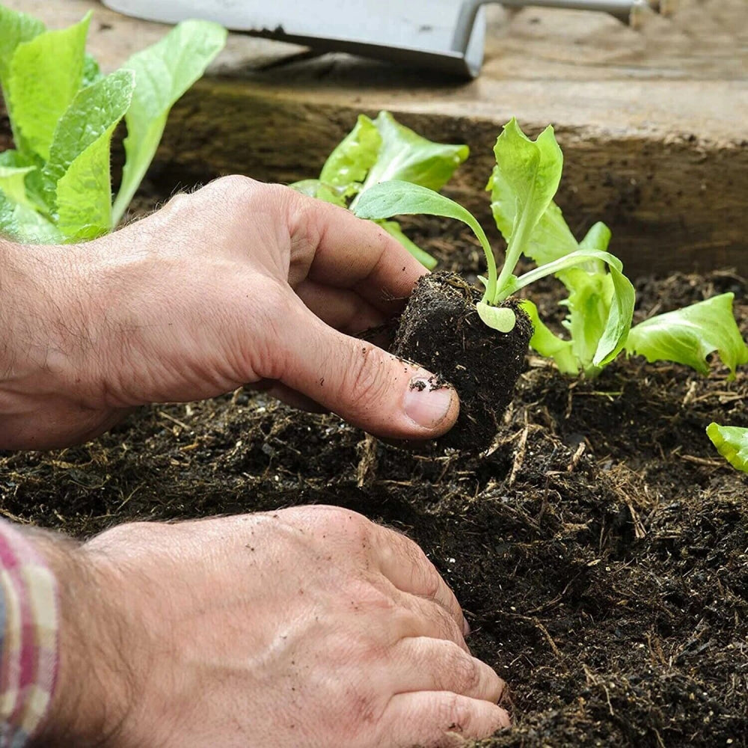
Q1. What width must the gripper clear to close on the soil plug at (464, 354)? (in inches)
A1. Just about 1.5 inches.

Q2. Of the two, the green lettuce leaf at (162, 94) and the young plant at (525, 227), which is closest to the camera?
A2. The young plant is closer to the camera.

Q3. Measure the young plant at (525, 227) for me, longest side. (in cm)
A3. About 8.7 centimeters.

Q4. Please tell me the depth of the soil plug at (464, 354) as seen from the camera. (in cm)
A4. 46.4 centimeters or so.

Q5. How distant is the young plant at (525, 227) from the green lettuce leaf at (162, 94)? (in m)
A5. Roughly 0.195 meters.

